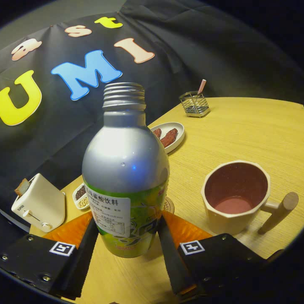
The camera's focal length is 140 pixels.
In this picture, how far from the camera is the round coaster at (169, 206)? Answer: 24.4 cm.
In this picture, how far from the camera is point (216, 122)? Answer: 46.2 cm.
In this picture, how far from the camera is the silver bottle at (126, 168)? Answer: 7.4 cm.
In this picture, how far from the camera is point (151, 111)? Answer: 79.3 cm.
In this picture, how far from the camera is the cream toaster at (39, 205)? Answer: 24.0 cm.
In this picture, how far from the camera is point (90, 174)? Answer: 7.7 cm.
